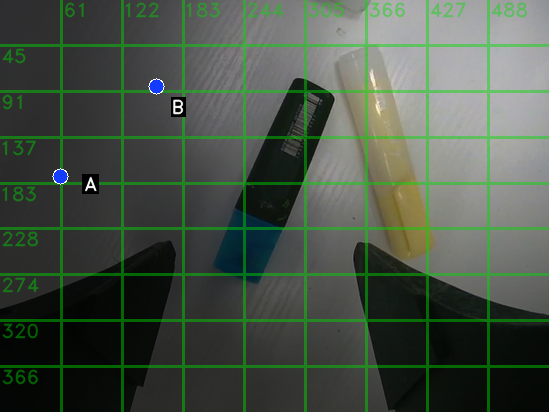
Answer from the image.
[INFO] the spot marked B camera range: 16.3 centimeters
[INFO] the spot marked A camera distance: 16.0 centimeters
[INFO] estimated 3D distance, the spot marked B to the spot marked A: 6.3 centimeters
